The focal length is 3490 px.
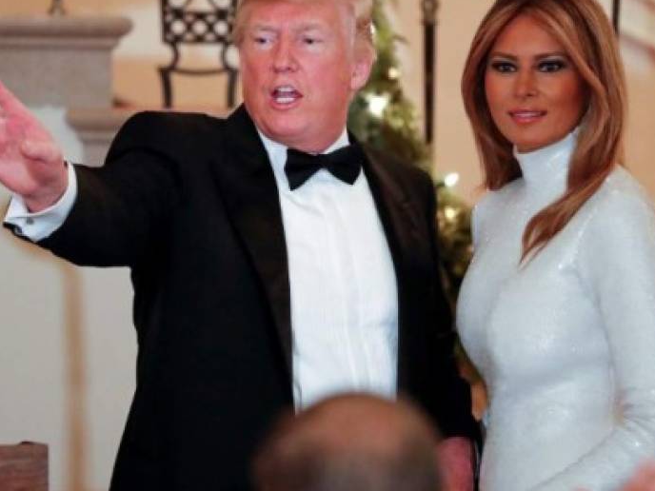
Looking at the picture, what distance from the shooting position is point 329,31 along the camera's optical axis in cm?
541

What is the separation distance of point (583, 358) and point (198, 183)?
25.9 inches

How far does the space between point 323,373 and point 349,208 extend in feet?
1.28

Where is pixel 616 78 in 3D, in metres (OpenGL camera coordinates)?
(0.43, 0.25, -5.16)

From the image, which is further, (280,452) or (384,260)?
(384,260)

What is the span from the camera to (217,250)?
518cm

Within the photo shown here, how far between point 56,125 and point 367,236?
11.0 feet

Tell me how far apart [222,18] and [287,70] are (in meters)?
4.64

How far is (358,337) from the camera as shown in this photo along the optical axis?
524 centimetres

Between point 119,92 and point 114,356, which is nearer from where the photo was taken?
point 114,356

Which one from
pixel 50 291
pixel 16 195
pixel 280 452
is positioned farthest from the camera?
pixel 50 291

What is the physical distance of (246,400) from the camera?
514 centimetres

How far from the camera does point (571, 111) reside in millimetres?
5205

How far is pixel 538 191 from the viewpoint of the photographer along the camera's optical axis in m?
5.26

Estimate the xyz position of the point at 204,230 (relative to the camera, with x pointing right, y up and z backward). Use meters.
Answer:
(-0.18, 0.02, -5.19)

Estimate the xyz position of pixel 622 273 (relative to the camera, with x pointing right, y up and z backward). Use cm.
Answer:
(41, -4, -490)

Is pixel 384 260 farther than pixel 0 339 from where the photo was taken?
No

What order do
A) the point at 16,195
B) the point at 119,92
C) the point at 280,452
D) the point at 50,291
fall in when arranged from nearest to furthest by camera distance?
the point at 280,452 → the point at 16,195 → the point at 50,291 → the point at 119,92

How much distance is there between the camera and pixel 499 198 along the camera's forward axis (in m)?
5.44

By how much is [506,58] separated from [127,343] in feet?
11.5

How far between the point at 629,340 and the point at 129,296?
3886mm

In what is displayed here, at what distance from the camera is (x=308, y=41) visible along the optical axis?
5.38 meters

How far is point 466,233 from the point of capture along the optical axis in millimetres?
8852
